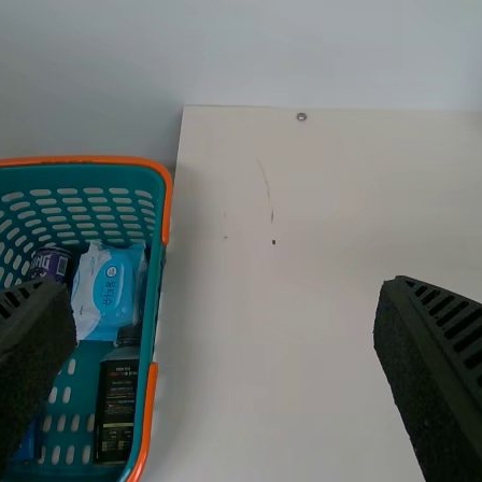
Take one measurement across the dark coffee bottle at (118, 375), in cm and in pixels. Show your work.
True size ≈ 16.4 cm
Opposite edges: (111, 462), (122, 327)
Size in pixels = √((122 − 111)² + (462 − 327)²) = 135 px
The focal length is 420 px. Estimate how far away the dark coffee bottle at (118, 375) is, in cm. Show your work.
Depth = focal length × true size ÷ size in pixels = 420 × 16.4 ÷ 135 = 51.0 cm
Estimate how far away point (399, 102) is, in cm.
60.0
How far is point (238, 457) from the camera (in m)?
0.397
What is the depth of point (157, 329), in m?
0.454
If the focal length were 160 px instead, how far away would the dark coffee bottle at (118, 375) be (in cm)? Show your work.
Depth = focal length × true size ÷ size in pixels = 160 × 16.4 ÷ 135 = 19.4 cm
